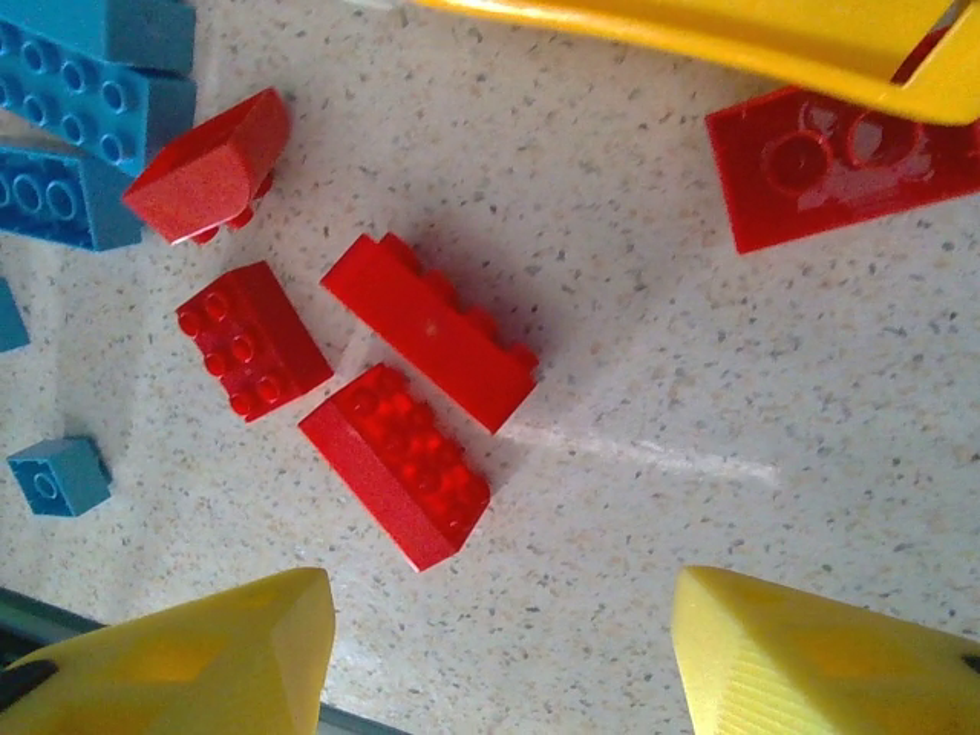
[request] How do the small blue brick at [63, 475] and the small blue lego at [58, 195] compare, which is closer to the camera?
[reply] small blue lego
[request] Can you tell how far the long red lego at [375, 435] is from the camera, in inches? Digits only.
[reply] 7
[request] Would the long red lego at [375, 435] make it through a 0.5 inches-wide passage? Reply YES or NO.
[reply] NO
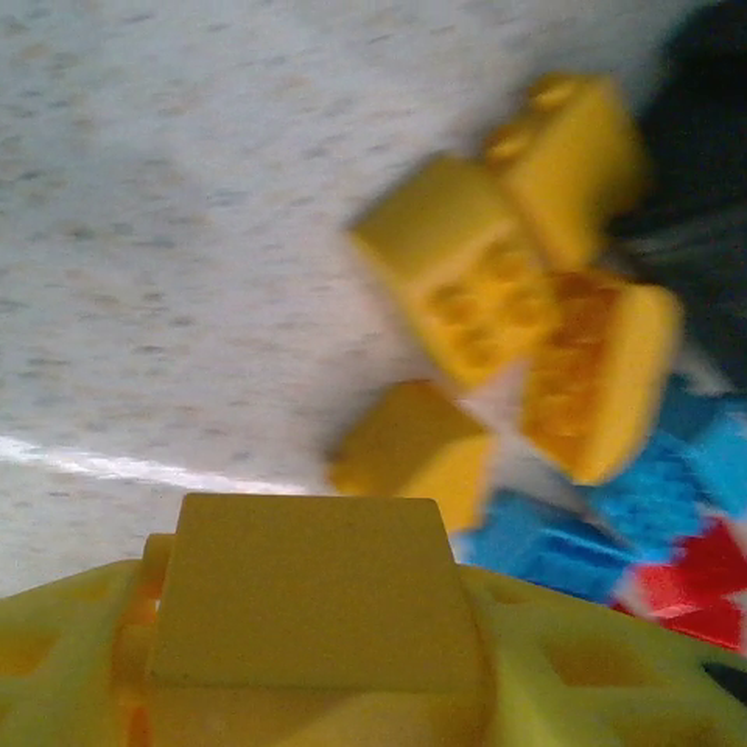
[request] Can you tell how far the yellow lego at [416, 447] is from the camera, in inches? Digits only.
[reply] 6
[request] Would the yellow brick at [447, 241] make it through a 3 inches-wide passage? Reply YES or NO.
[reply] YES
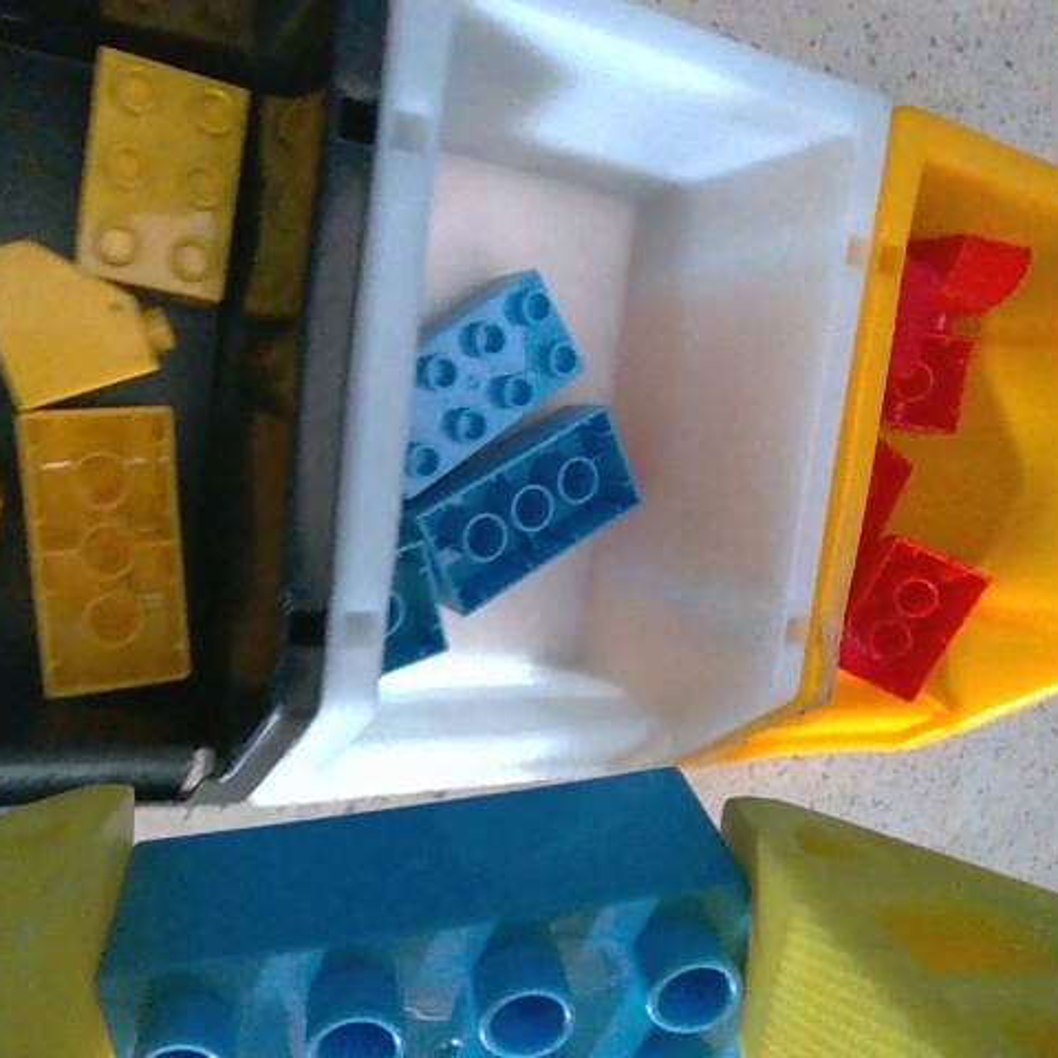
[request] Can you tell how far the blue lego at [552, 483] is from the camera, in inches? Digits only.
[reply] 9
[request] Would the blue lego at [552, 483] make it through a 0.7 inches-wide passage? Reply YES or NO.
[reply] NO
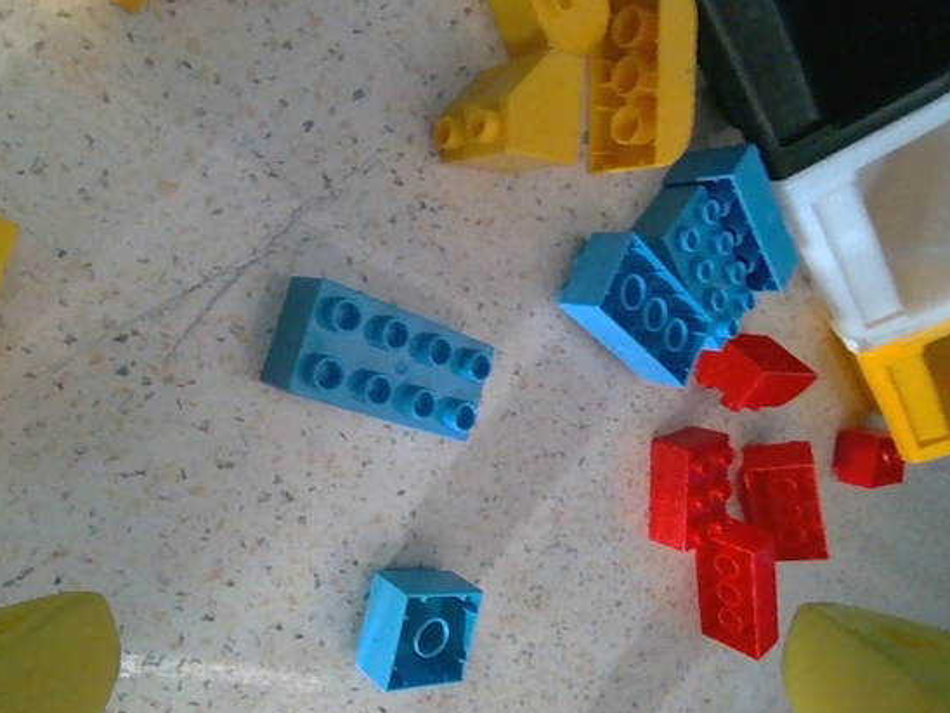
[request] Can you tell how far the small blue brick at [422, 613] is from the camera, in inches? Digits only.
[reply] 8
